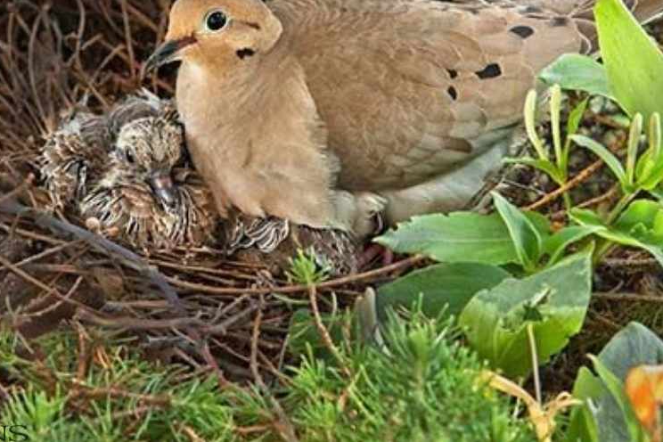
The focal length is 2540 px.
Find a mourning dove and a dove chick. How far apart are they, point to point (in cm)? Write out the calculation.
Mourning dove: at (386, 84), depth ≈ 95.6 cm
Dove chick: at (150, 190), depth ≈ 96.2 cm
Difference in the image plane ≈ 9.8 cm
Depth difference = 96.2 − 95.6 = 0.6 cm
Distance = √(difference in the image plane² + depth difference²) = √(9.8² + 0.6²) = 9.8 cm
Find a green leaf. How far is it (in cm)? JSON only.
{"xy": [642, 69], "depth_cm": 80.1}
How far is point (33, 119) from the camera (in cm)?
98.6
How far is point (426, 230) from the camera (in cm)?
79.0
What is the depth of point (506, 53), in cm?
96.7
